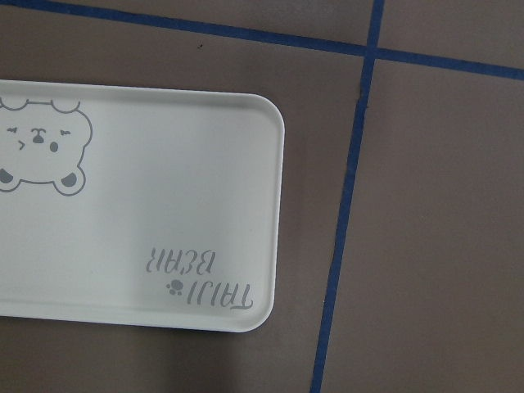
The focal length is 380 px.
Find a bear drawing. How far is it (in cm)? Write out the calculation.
Location: (37, 147)
Edge pixels: (43, 183), (46, 101)
Size in pixels = sqrt((46 - 43)^2 + (183 - 101)^2) = 82 px
Physical size ≈ 7.8 cm
Distance from the camera = focal length * physical size / size in pixels = 380 * 7.8 / 82 = 36.1 cm
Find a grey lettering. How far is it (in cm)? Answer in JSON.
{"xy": [201, 291], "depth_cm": 36.8}
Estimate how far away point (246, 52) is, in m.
0.356
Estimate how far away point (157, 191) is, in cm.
36.3
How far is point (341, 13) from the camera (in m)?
0.354
